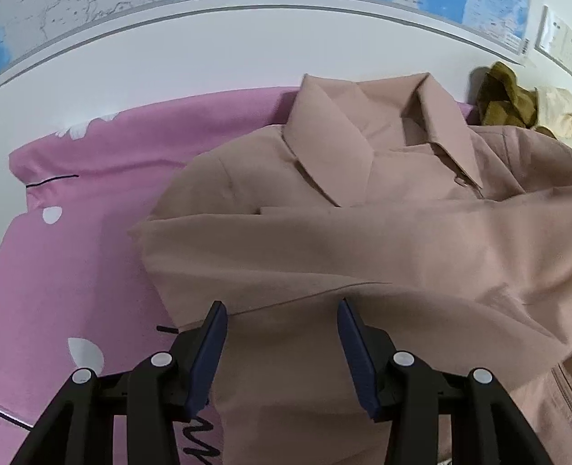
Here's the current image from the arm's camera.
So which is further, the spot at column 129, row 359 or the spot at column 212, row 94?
the spot at column 212, row 94

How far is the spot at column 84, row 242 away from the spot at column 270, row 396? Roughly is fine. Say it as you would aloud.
twenty centimetres

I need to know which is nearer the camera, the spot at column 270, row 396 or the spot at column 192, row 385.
the spot at column 192, row 385

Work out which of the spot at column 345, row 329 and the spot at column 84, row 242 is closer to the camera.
the spot at column 345, row 329

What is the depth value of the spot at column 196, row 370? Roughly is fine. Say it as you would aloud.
seven centimetres

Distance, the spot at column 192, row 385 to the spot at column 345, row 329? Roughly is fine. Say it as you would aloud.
six centimetres

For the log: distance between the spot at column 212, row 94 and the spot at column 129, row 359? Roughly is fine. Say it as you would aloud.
twenty-five centimetres

